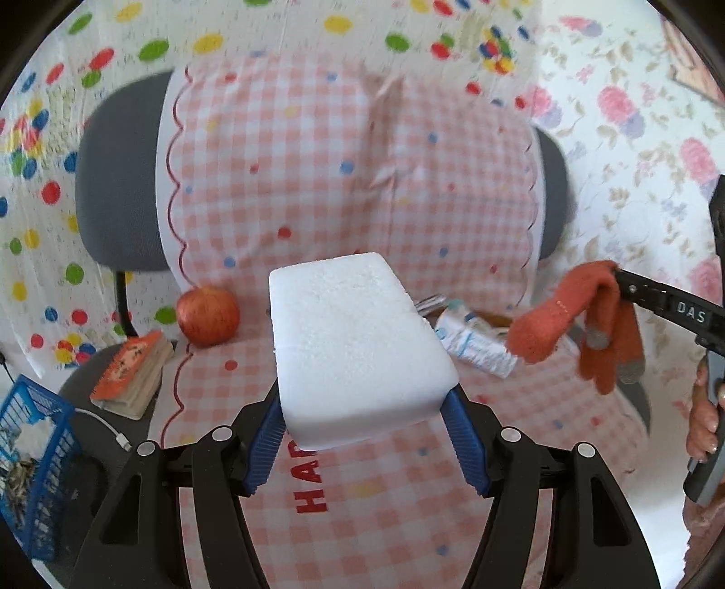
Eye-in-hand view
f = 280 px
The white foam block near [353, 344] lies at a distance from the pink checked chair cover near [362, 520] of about 13.9 centimetres.
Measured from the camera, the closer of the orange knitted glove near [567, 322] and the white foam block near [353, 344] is the white foam block.
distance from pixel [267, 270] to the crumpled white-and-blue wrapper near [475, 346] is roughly 26.2 centimetres
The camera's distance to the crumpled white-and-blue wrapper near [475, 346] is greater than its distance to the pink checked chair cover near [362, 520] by 15.3 centimetres.
